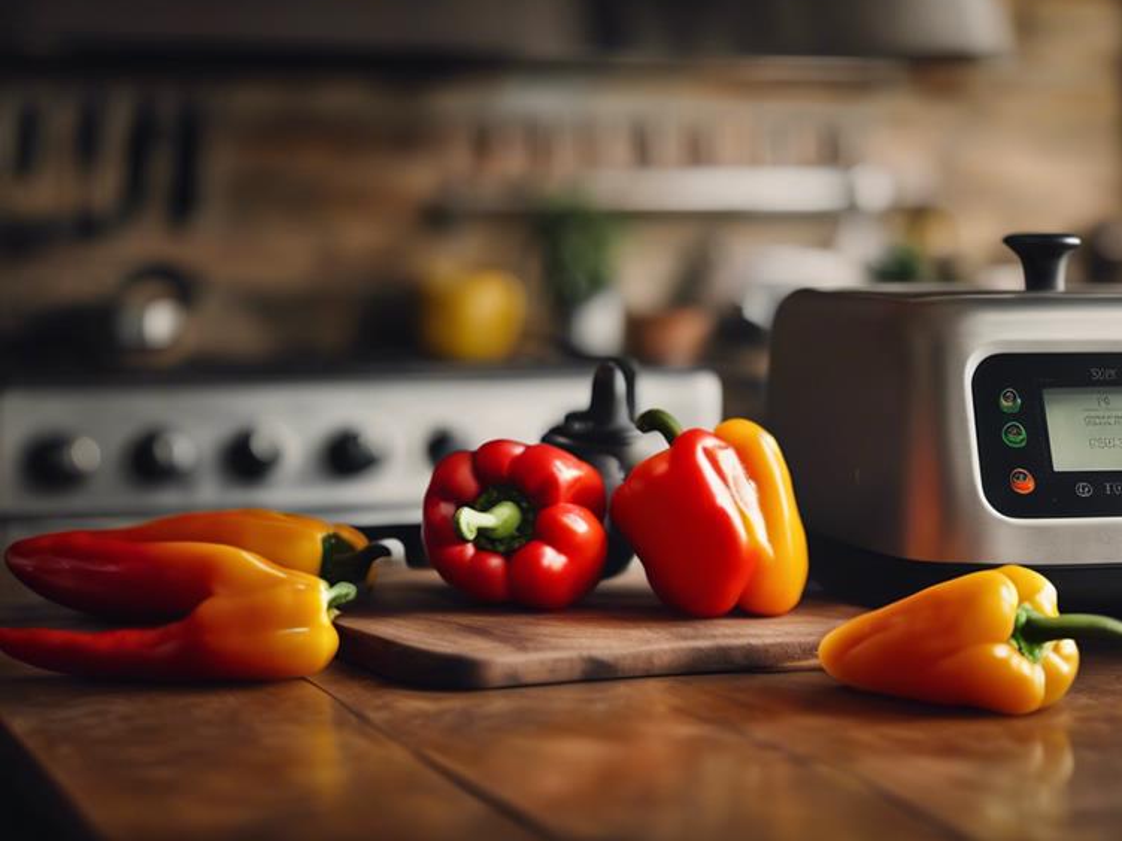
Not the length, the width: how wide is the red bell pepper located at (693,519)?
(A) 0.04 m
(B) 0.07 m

B

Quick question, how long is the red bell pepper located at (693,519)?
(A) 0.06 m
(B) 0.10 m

B

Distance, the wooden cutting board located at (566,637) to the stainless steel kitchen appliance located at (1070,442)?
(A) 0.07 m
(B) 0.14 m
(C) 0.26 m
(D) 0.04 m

C

